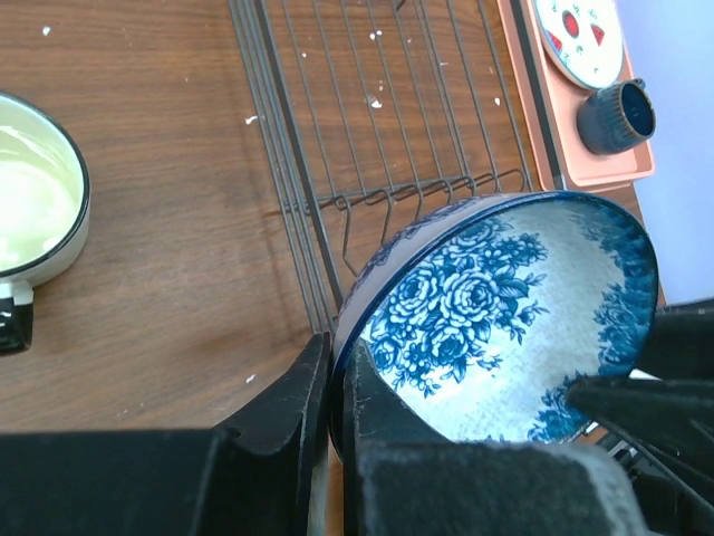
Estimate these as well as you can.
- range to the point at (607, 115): 21.2 inches
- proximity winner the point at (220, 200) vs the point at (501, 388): the point at (501, 388)
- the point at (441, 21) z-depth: 19.3 inches
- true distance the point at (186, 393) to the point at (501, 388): 8.6 inches
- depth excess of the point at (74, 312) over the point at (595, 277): 4.5 inches
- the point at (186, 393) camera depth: 11.8 inches
